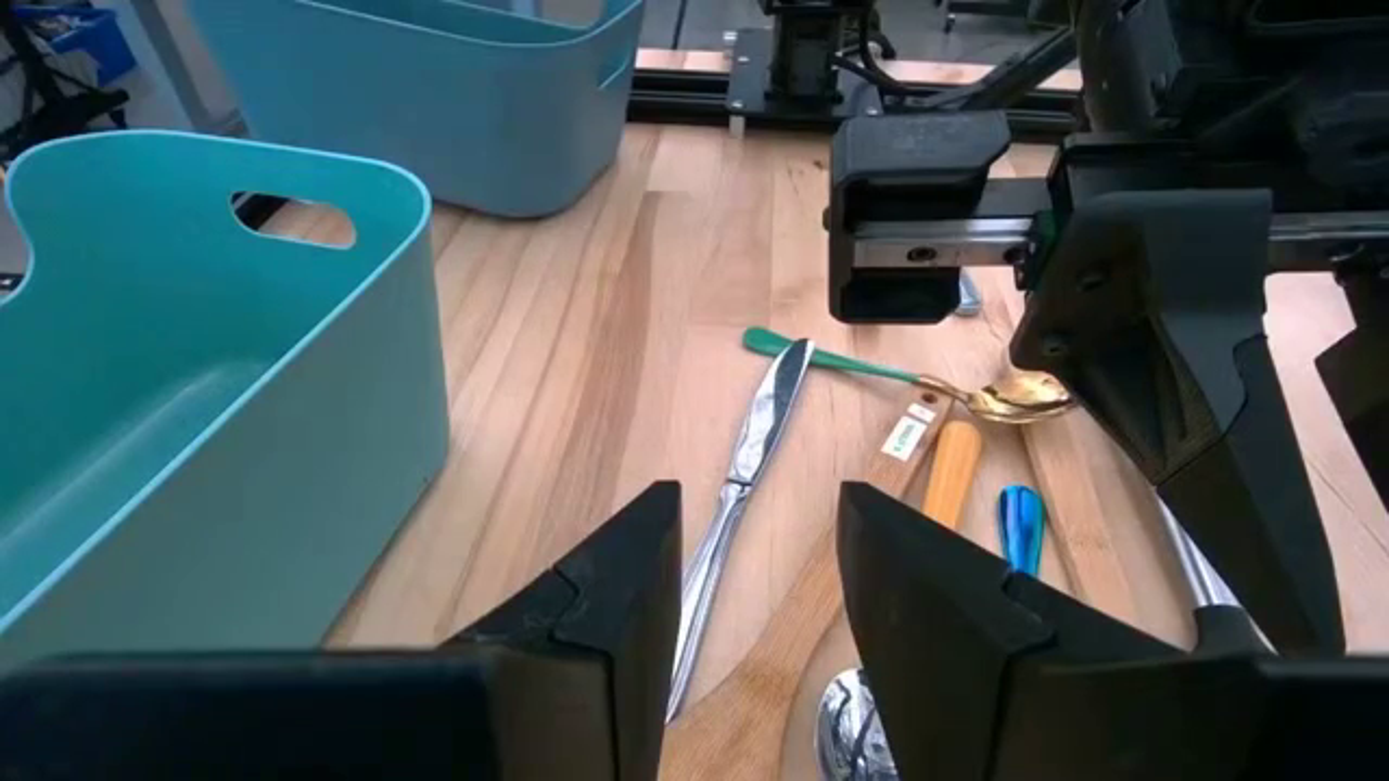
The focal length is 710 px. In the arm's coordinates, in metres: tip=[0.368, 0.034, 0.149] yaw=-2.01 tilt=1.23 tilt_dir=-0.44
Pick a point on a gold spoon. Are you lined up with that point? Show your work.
Gold spoon: at (1025, 398)
Spot straight below the gripper: below the picture
Gap right in the picture ≈ 0.140 m
Gap up in the picture ≈ 0.175 m
Picture right, in the arm's axes = (cos(yaw), sin(yaw)) = (cos(-2.01), sin(-2.01)) = (-0.425, -0.905)
Picture up, in the arm's axes = (-sin(yaw), cos(yaw)) = (0.905, -0.425)
Move = gap right × picture right + gap up × picture up = 0.140 × (-0.425, -0.905) + 0.175 × (0.905, -0.425) = (0.099, -0.201) m
Goal = tip + move = (0.368, 0.034) + (0.099, -0.201) = (0.467, -0.167) m
Distance to move = √(0.099² + (-0.201)²) = 0.224 m
Lined up (within 0.02 m)? 0.224 ≥ 0.02, so no
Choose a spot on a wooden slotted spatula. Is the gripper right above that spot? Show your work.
Wooden slotted spatula: at (721, 745)
Spot straight below the gripper: below the picture
Gap right in the picture ≈ -0.003 m
Gap up in the picture ≈ 0.027 m
Picture right, in the arm's axes = (cos(yaw), sin(yaw)) = (cos(-2.01), sin(-2.01)) = (-0.425, -0.905)
Picture up, in the arm's axes = (-sin(yaw), cos(yaw)) = (0.905, -0.425)
Move = gap right × picture right + gap up × picture up = -0.003 × (-0.425, -0.905) + 0.027 × (0.905, -0.425) = (0.026, -0.009) m
Goal = tip + move = (0.368, 0.034) + (0.026, -0.009) = (0.394, 0.025) m
Distance to move = √(0.026² + (-0.009)²) = 0.028 m
Lined up (within 0.02 m)? 0.028 ≥ 0.02, so no
